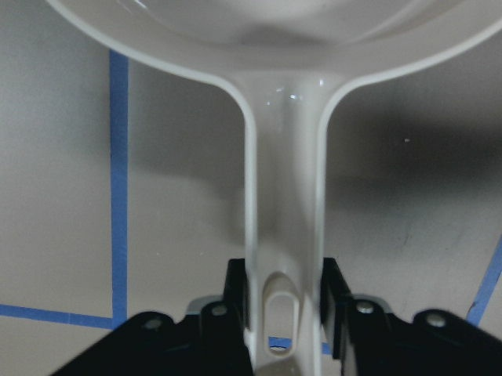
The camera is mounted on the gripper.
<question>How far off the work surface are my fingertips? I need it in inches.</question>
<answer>I'd estimate 2.5 inches.</answer>
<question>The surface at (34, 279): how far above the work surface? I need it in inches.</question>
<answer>It's 0.0 inches up.</answer>
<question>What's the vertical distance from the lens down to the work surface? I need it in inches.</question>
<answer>It's 7.9 inches up.</answer>
